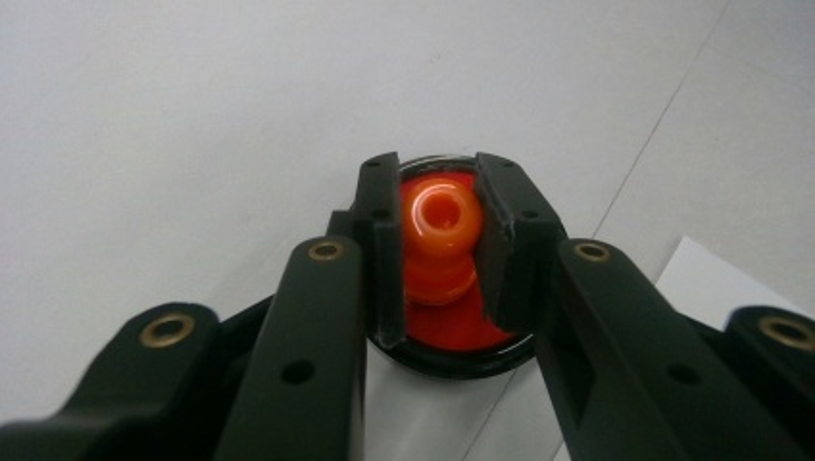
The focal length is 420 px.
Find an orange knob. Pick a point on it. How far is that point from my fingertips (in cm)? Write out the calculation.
Where the fingertips would meet: at (425, 212), depth: about 10.8 cm
Orange knob: at (443, 218), depth: about 10.2 cm
Forward = object depth - fingertip depth = 10.2 - 10.8 = -0.6 cm
Right of the fingertips: about 0.4 cm
Down from the fingertips: about 0.2 cm
Straight-line distance = sqrt(forward^2 + right^2 + down^2) = sqrt((-0.6)^2 + 0.4^2 + 0.2^2) = 0.7 cm
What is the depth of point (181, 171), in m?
0.141
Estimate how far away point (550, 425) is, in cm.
11.2
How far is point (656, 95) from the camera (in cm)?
16.7
